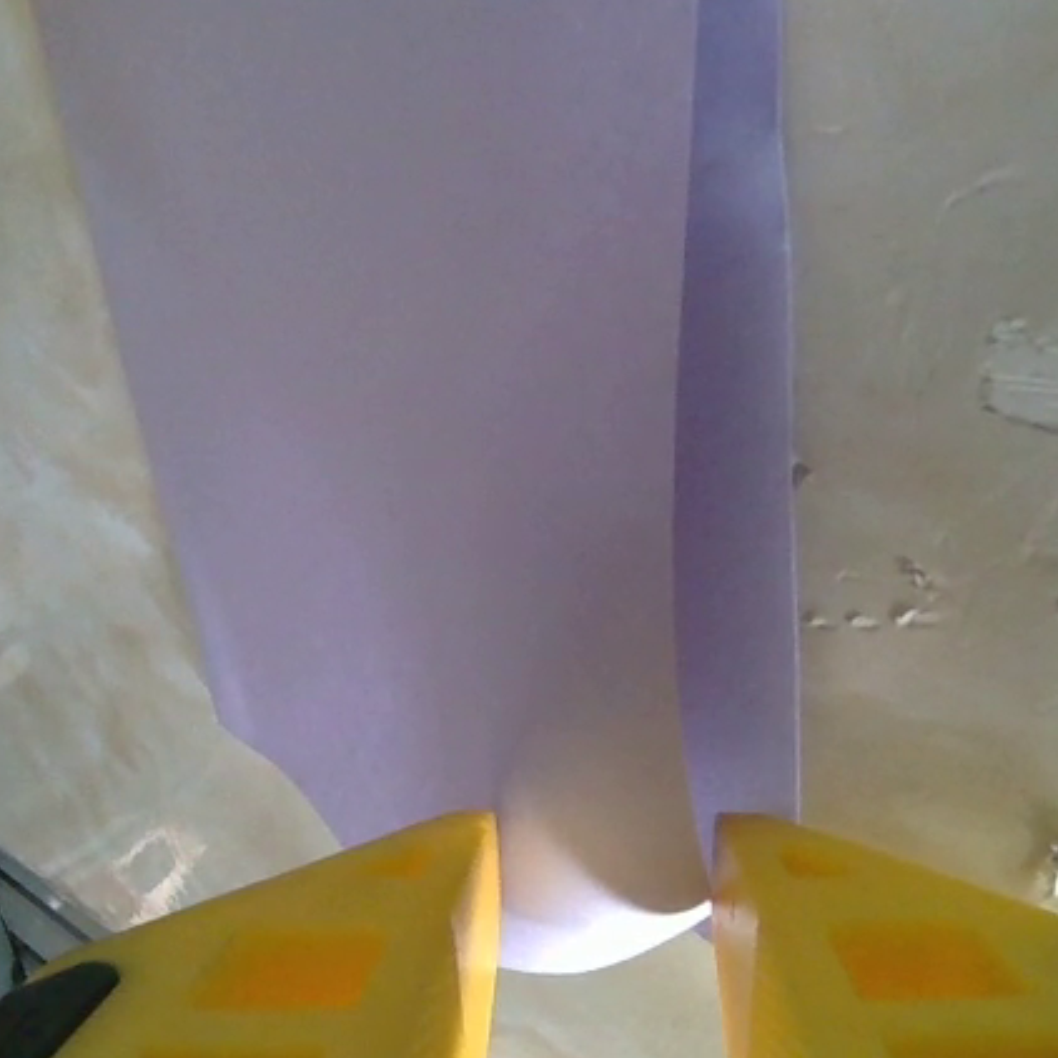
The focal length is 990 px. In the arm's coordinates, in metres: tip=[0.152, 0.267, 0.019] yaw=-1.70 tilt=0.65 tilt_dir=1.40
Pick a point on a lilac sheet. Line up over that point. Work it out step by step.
Lilac sheet: at (382, 116)
Going straight down, the gripper lands at: (663, 807)
Gap right in the picture ~ -0.033 m
Gap up in the picture ~ 0.065 m
Picture right, in the arm's axes = (cos(yaw), sin(yaw)) = (cos(-1.70), sin(-1.70)) = (-0.129, -0.992)
Picture up, in the arm's axes = (-sin(yaw), cos(yaw)) = (0.992, -0.129)
Move = gap right * picture right + gap up * picture up = -0.033 * (-0.129, -0.992) + 0.065 * (0.992, -0.129) = (0.069, 0.024) m
Goal = tip + move = (0.152, 0.267) + (0.069, 0.024) = (0.221, 0.291) m
Distance to move = sqrt(0.069**2 + 0.024**2) = 0.073 m
Lined up already (within 0.02 m)? 0.073 >= 0.02, so no
